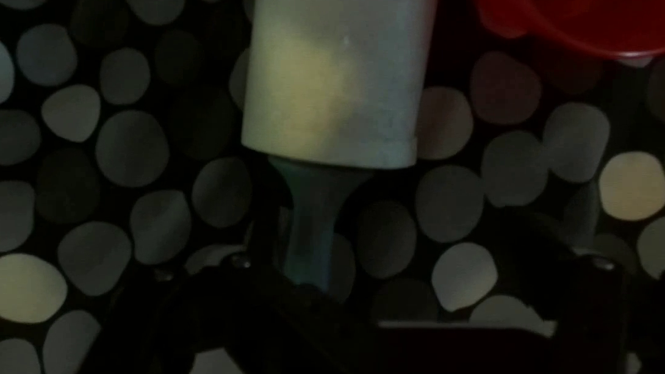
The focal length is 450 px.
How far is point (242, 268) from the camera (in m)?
0.114
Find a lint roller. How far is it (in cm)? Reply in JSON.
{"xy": [337, 74], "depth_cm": 13.3}
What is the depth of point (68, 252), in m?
0.175
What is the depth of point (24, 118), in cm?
16.3
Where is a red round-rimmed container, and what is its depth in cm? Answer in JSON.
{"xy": [581, 0], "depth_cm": 16.1}
